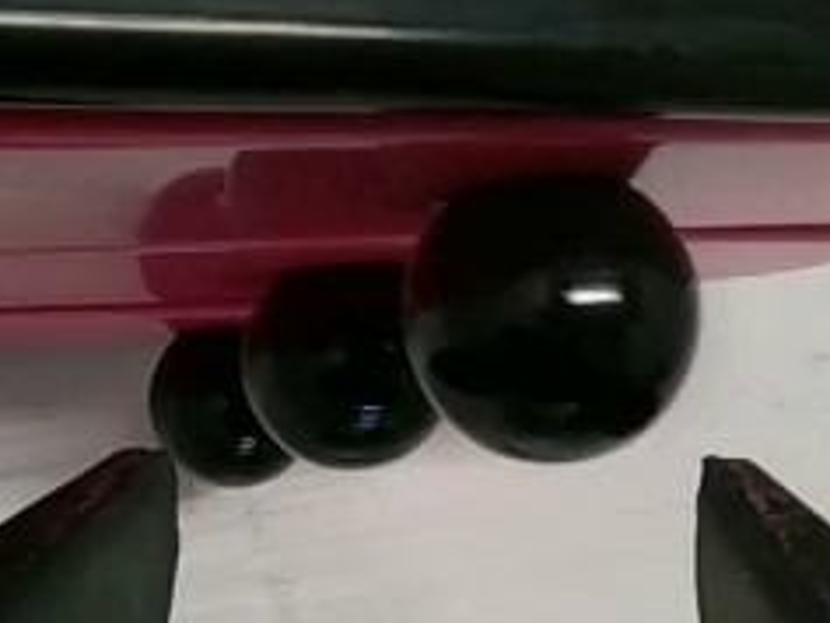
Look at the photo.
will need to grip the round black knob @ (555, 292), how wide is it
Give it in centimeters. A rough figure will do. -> About 3 centimeters.
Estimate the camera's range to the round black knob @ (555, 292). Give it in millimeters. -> Its depth is about 129 millimeters.
